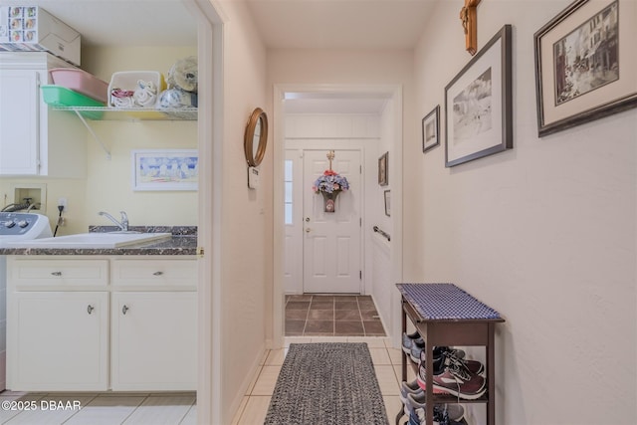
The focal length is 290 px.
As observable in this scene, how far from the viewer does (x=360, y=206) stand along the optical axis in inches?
155

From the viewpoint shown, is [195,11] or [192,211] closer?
[195,11]

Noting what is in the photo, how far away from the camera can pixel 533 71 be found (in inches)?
37.3

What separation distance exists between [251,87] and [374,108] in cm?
210

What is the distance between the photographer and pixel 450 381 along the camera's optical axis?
1.17 meters

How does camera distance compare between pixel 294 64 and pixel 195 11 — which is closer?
pixel 195 11

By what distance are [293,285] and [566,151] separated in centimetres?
351

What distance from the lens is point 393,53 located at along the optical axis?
241cm

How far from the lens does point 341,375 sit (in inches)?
79.6

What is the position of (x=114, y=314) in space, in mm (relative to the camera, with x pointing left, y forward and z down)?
(1161, 1678, 579)

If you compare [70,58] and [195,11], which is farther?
[70,58]

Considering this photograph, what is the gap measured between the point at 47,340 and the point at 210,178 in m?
1.38

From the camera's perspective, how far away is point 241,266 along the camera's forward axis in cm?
175

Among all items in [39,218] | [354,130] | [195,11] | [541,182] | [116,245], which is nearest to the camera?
[541,182]

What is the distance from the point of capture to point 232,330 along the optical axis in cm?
161

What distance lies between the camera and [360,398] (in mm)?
1786

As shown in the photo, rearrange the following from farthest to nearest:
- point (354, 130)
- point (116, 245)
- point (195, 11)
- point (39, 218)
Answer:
point (354, 130) → point (39, 218) → point (116, 245) → point (195, 11)

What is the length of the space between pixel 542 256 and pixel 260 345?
1.98m

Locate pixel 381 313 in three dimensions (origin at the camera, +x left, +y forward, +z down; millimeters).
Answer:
(-665, 3094, 1057)

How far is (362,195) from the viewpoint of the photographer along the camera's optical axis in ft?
12.9

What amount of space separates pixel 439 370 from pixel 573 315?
62cm

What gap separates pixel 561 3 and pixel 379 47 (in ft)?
5.63

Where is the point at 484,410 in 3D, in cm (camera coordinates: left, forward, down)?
(-72, 127, 86)
